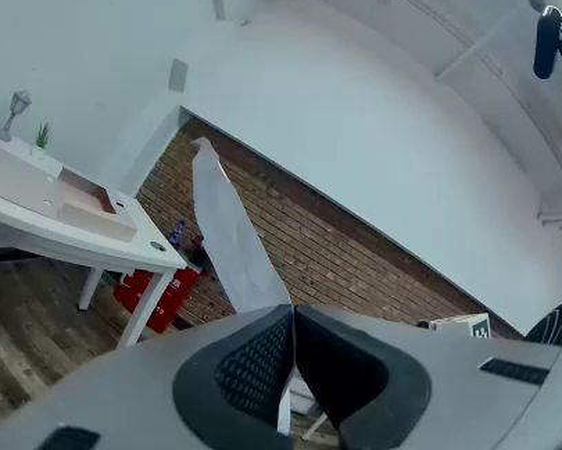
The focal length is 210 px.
Operator: Give the depth of the point at (296, 38) relative to the camera. Report lengths in m. A rough figure will do. Number only.
Robot: 1.2
Operator: Camera-to-point at (135, 147) range (m)? A rough figure will do. Number only.
Robot: 1.2
Operator: Need depth of the point at (475, 267) from the camera. Report lengths in m. A rough figure will do. Number only.
Robot: 1.4
Operator: Is the point at (355, 140) less than 0.9 meters out from the lens? Return a boolean.
Robot: False
Operator: Give the 3D distance separating the point at (475, 267) and the point at (296, 38). Report lengths in m. A rough figure will do. Number only.
Robot: 2.4
Operator: What's the camera depth reading for the point at (418, 115) (m)? A rough figure will do. Number only.
Robot: 1.3
Operator: Give me the depth of the point at (453, 59). Report lengths in m. A rough figure will do. Number only.
Robot: 1.1
Operator: How far is the point at (310, 106) from me, looking through this camera (m)? A rough figure will do. Number only.
Robot: 1.3
